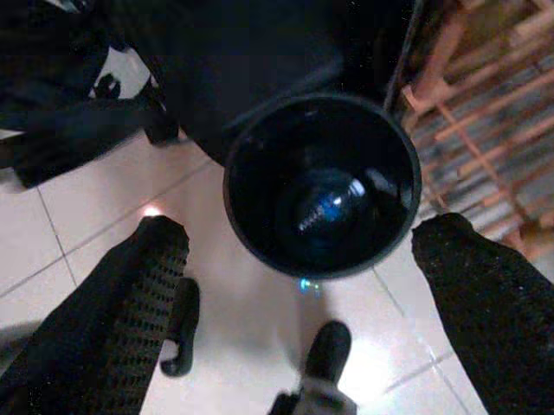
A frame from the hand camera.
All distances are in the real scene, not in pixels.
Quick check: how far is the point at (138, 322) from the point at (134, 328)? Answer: 0.002 metres
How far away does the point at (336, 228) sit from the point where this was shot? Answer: 0.617 metres
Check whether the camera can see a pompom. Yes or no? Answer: No
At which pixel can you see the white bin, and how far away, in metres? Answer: Not visible
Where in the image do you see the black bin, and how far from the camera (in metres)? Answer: (322, 181), 0.635 metres
